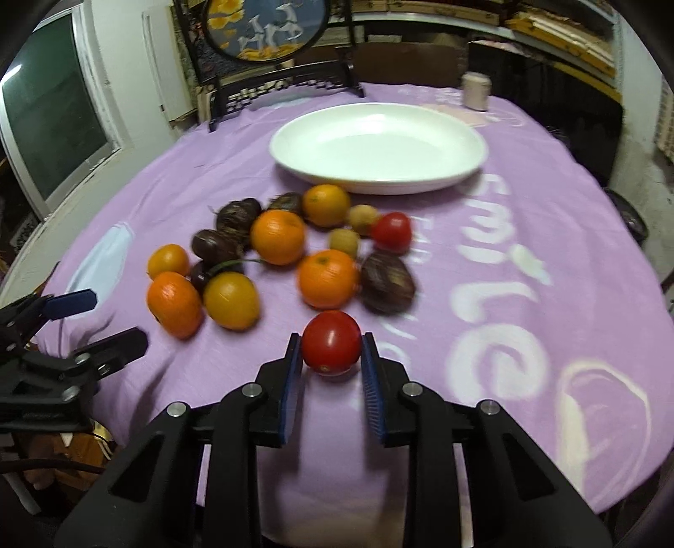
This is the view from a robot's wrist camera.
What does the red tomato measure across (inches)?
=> 1.0 inches
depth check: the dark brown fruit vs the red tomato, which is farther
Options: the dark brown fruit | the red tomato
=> the dark brown fruit
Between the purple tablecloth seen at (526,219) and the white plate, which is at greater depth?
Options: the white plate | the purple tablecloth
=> the white plate
